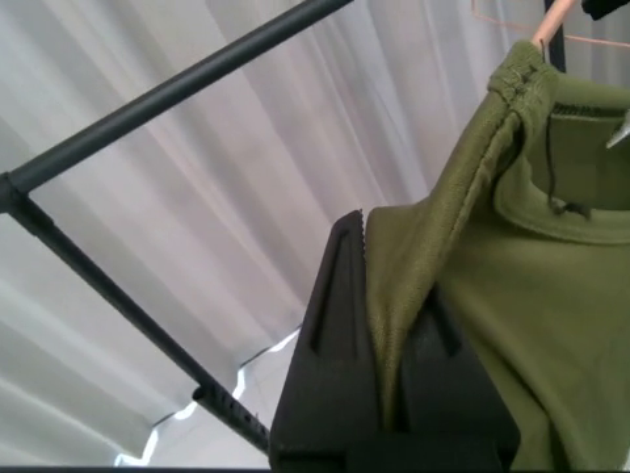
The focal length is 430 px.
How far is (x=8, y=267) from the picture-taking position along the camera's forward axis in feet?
3.74

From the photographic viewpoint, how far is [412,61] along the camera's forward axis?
131.9cm

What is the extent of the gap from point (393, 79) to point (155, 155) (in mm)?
734

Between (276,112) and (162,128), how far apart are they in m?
0.32

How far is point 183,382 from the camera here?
1.54 metres

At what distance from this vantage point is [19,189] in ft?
1.41

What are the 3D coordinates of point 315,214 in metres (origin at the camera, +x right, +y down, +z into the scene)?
(0.001, -0.074, 1.458)

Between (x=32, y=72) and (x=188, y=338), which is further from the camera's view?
(x=188, y=338)

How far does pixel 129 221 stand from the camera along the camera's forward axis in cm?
124.8

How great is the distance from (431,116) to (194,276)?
94.8 cm

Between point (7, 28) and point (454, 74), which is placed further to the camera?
point (454, 74)

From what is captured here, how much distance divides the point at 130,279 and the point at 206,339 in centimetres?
36.0

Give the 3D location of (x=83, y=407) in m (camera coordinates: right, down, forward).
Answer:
(-0.749, 0.554, 1.400)

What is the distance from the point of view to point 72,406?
54.09 inches

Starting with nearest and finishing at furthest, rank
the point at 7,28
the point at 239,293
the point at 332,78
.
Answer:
the point at 7,28 < the point at 332,78 < the point at 239,293

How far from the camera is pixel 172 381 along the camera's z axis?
1.52 meters

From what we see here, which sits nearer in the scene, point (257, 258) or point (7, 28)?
point (7, 28)

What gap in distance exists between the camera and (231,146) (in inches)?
49.34

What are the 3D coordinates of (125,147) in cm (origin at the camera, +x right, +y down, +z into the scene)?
(-50.1, -23.5, 114.4)

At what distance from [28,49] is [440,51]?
1.12 m

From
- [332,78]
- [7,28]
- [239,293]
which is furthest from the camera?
[239,293]

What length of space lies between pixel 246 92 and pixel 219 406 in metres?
0.85

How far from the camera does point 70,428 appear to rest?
138.4 centimetres
